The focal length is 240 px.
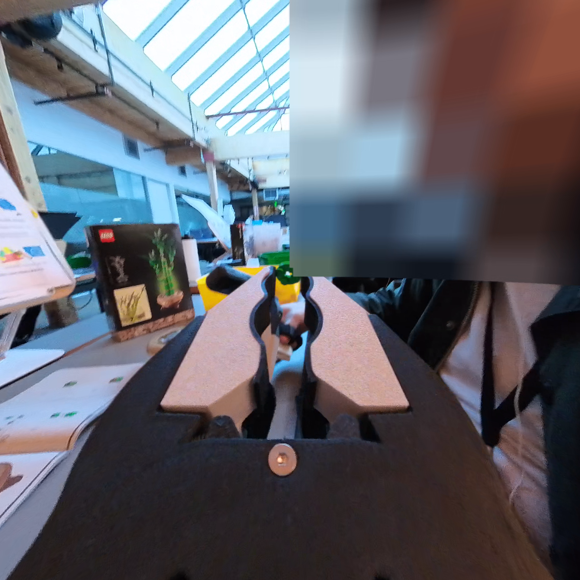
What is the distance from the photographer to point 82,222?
4.334 metres

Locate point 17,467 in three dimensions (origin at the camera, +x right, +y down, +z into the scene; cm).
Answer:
(-28.6, 18.6, 25.5)

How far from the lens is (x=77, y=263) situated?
211.1 cm

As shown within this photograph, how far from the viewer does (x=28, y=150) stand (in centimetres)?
241.8

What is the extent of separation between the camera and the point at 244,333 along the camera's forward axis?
0.087 m

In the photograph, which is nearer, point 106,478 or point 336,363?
point 106,478

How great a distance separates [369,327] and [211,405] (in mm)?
58

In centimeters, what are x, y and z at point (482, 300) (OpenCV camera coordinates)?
(23.9, 1.3, 30.2)

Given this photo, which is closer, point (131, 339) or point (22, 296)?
point (22, 296)

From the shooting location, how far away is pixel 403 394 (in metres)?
0.067

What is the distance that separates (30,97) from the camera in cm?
357.1

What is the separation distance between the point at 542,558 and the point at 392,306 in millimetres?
340

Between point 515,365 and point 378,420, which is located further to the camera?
point 515,365

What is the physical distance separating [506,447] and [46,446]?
0.502m

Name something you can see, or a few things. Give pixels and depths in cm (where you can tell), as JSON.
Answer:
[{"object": "black lego box", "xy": [138, 276], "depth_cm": 57.9}, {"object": "yellow bin", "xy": [216, 296]}]

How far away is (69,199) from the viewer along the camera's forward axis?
14.024 ft

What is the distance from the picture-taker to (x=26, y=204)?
0.504 metres

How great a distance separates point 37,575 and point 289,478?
0.043m
